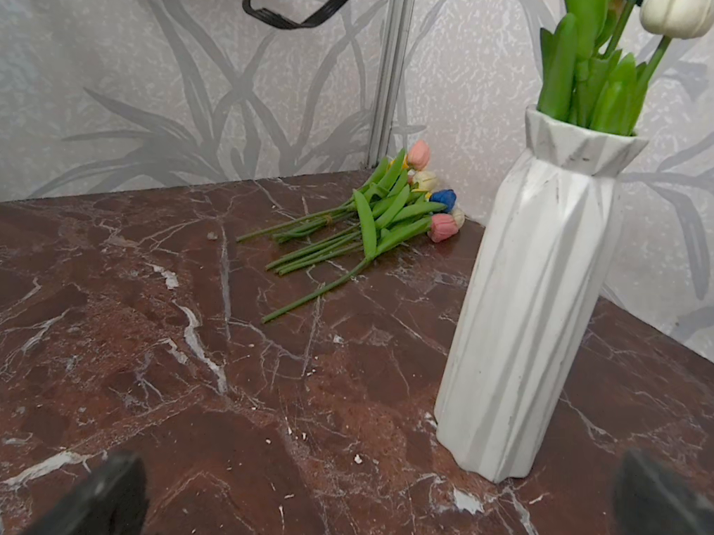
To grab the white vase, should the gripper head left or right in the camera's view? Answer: Right
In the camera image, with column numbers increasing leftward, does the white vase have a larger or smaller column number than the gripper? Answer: Smaller
